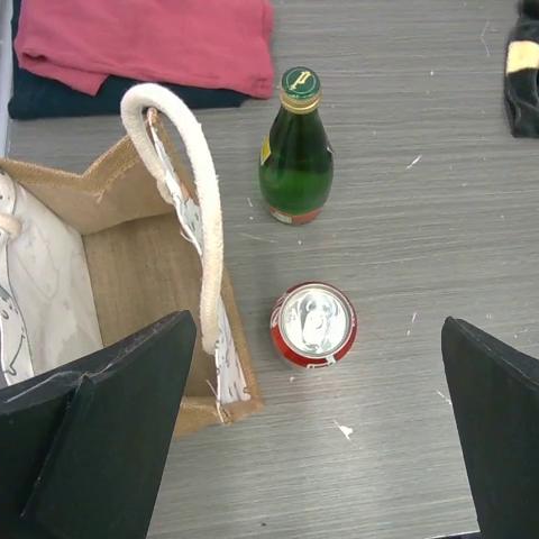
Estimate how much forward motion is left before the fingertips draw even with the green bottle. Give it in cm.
20.1 cm.

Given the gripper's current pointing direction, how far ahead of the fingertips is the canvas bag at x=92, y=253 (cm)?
20.2 cm.

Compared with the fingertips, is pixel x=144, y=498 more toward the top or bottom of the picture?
Bottom.

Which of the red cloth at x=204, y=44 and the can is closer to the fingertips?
The can.

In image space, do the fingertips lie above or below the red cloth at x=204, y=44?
Below.

